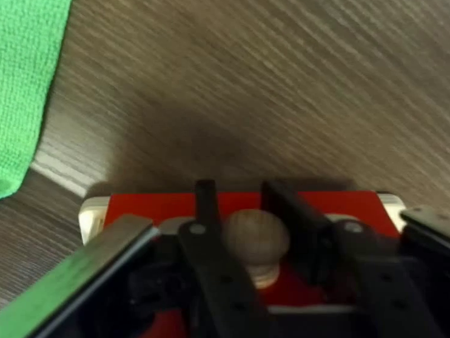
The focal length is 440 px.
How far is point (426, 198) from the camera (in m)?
0.208
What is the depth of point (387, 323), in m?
0.084
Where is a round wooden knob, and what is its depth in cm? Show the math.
Location: (256, 237)
Edges: (236, 212), (279, 268)
Span in the image = sqrt((279 - 236)^2 + (268 - 212)^2) = 71 px
Physical span: about 2.5 cm
Depth = focal length * physical span / span in the image = 440 * 2.5 / 71 = 15.5 cm
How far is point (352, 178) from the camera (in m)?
0.204
